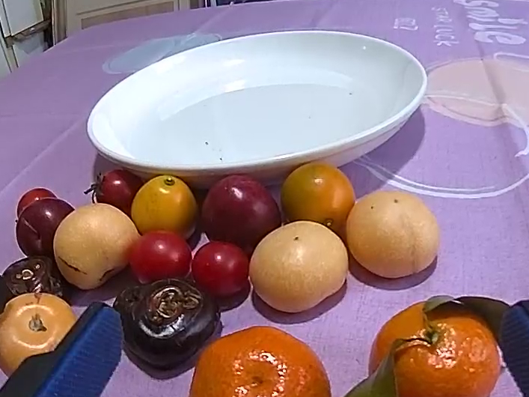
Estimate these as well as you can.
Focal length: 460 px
Suppose the yellow tomato at (164, 204) gets bumped leftward in the photo. Does that move it toward the centre?
=> no
The yellow tomato at (164, 204) gets reached by a sideways scan starting at the image centre if the scan goes which way, right or left?
=> left
Printing this photo line by line beginning at the top, would the orange-green tomato at (318, 195) start printing later than the pale pears at (299, 267)?
=> no
